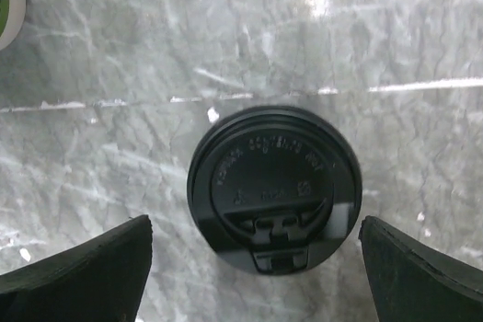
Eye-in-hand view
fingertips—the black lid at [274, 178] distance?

The separation between the fingertips and the black lid at [274, 178] measures 3.0 cm.

